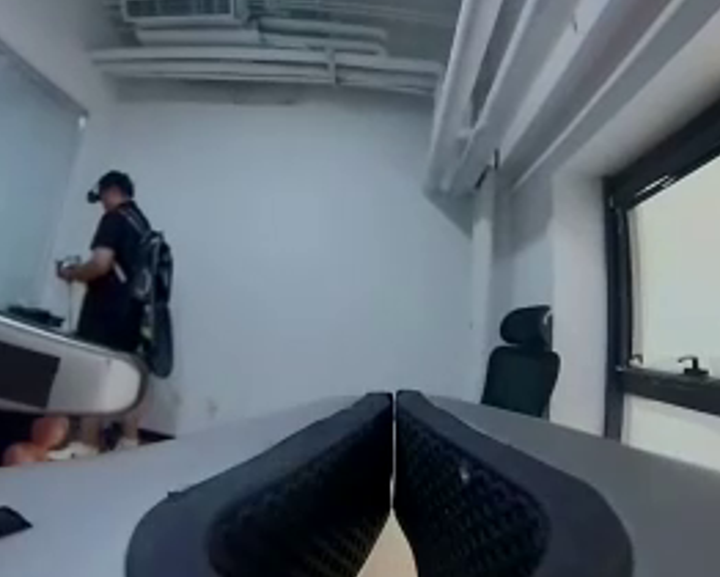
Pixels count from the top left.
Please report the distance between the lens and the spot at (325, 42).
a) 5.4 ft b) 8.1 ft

b

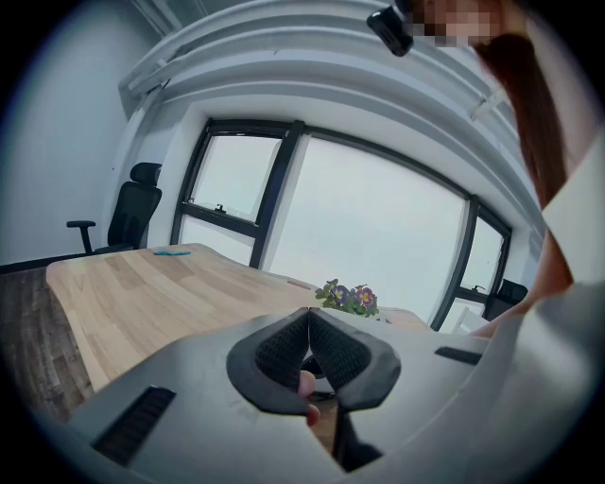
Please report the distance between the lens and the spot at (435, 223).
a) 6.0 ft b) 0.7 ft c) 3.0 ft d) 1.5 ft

c

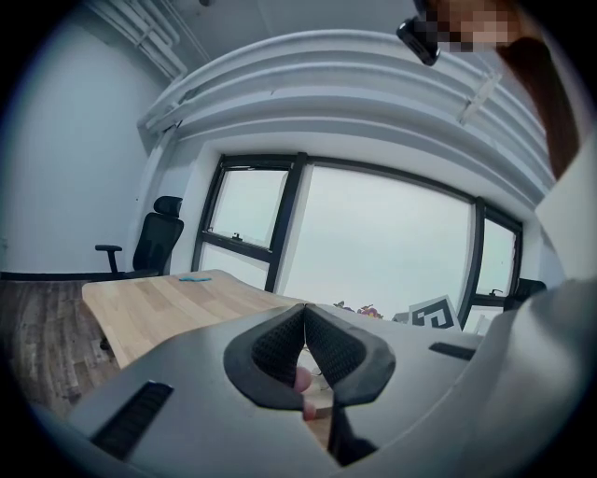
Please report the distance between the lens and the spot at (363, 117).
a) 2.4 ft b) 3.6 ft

a

